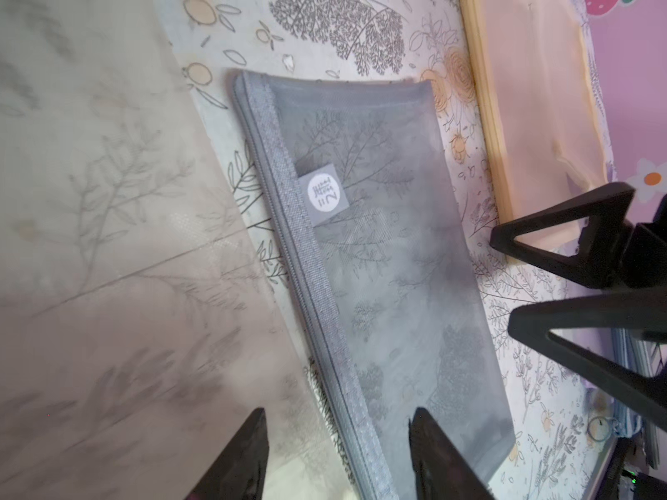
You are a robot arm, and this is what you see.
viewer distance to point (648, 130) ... 40 centimetres.
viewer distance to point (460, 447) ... 16 centimetres.
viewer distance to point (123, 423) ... 9 centimetres.
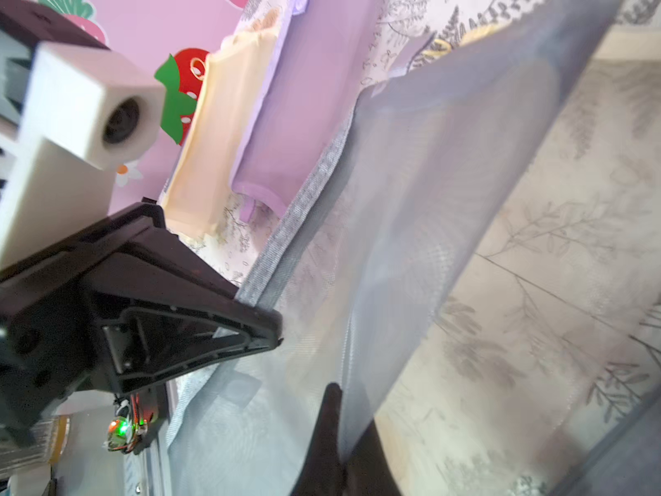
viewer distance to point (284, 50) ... 26 centimetres.
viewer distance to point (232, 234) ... 29 centimetres.
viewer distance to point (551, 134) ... 12 centimetres.
